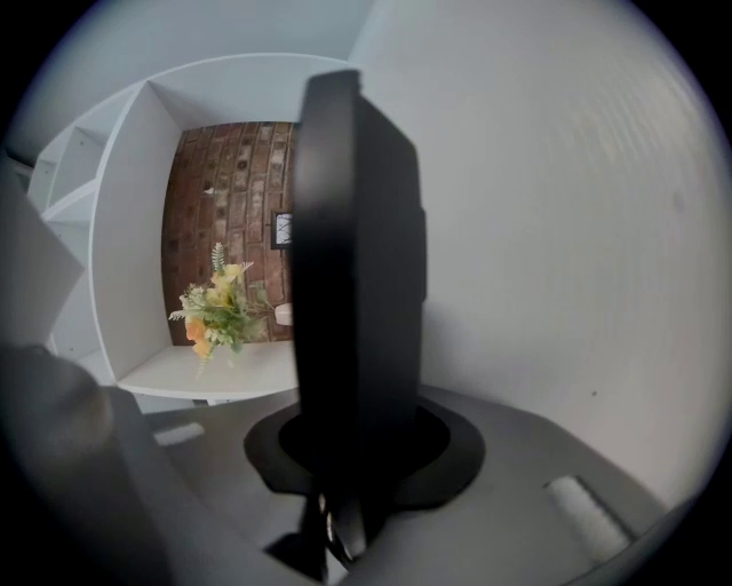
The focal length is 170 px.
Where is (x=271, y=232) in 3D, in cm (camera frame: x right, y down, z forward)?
(-25.5, -16.8, 41.4)

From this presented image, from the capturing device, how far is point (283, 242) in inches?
16.48

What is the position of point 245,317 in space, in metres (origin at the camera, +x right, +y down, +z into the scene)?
(-0.209, 0.037, 0.260)

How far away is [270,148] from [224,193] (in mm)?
219

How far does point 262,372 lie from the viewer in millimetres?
286

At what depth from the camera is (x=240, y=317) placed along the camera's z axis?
0.829ft

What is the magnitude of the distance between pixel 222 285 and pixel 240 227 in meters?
0.300

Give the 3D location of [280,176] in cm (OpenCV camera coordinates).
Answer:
(-28.2, -38.9, 46.7)

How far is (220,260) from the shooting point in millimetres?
290

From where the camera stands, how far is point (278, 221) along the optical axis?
0.411 metres

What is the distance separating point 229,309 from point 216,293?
44 millimetres

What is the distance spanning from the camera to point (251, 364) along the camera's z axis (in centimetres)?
30.8

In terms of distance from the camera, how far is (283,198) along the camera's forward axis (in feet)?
1.577

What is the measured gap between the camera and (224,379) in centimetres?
24.5

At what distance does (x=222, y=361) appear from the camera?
0.304m

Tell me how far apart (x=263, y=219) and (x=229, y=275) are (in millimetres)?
269
